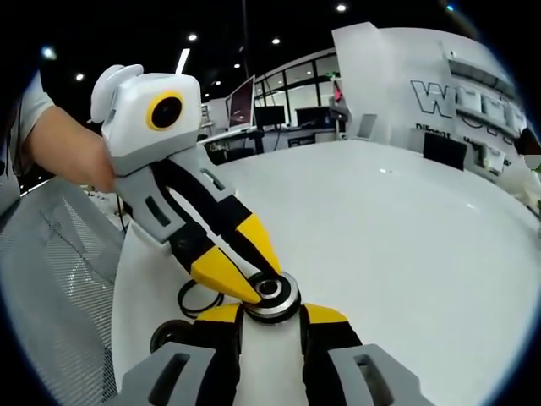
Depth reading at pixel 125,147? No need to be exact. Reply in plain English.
It's roughly 7 centimeters from the lens.
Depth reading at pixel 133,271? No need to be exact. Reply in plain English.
It's roughly 17 centimeters from the lens.
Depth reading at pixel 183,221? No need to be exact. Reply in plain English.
It's roughly 11 centimeters from the lens.
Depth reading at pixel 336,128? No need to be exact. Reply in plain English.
It's roughly 208 centimeters from the lens.
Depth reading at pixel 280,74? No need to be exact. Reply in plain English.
It's roughly 310 centimeters from the lens.
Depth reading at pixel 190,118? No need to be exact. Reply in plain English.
It's roughly 10 centimeters from the lens.
